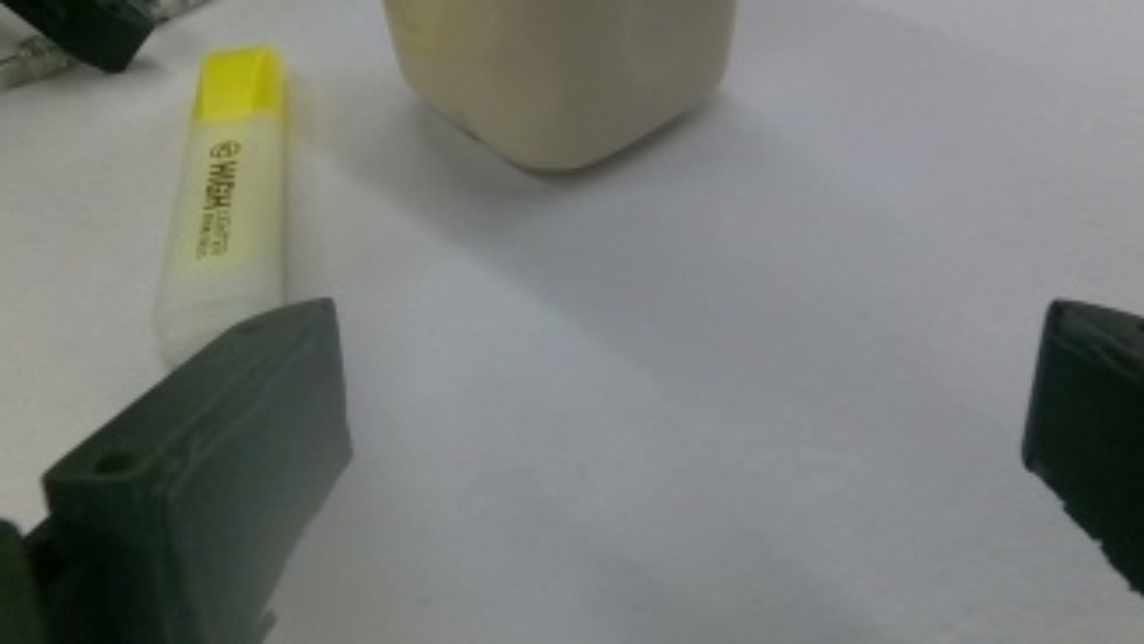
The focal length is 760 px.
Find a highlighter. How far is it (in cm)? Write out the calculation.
Pixel: (225, 250)
Opposite edges: (175, 205), (280, 207)
Span in the image = sqrt((280 - 175)^2 + (207 - 205)^2) = 105 px
Actual span ≈ 2.5 cm
Distance from the camera = focal length * actual span / span in the image = 760 * 2.5 / 105 = 18.1 cm
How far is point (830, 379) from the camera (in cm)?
16.1
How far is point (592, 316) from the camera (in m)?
0.17
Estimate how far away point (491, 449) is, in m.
0.15
